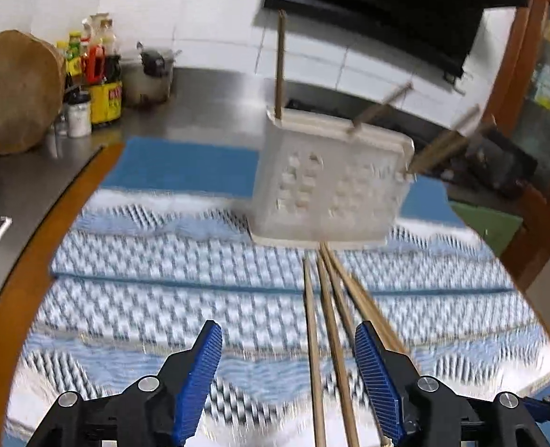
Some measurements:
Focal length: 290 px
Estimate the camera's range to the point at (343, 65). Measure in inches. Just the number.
40.5

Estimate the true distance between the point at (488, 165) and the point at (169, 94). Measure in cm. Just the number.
124.8

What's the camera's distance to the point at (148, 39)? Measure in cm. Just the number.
84.5

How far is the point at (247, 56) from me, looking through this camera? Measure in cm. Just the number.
96.6

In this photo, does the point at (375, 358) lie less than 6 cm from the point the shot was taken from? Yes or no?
no

